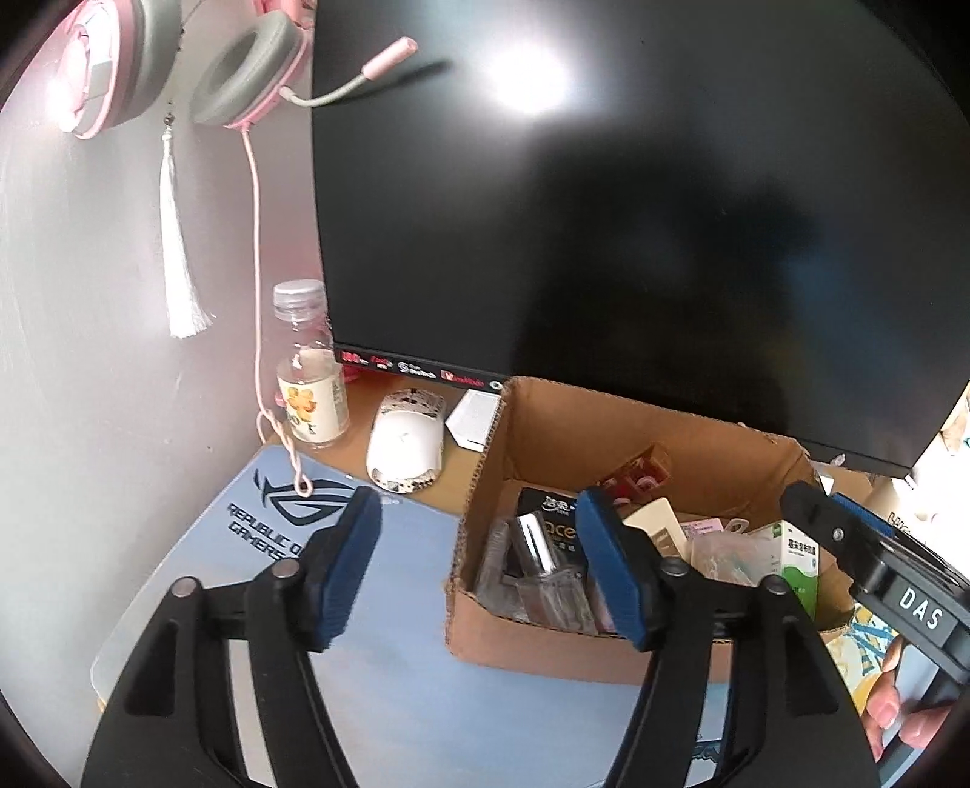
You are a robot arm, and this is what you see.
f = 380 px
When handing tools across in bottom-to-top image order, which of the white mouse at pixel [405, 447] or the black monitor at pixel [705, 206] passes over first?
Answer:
The white mouse
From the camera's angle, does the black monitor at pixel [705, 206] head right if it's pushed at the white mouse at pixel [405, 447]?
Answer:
No
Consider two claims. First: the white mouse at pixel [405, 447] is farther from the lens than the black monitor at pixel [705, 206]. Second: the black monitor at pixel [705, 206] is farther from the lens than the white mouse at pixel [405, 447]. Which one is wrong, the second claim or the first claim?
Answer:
The second claim
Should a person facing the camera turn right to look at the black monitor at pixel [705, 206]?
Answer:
No
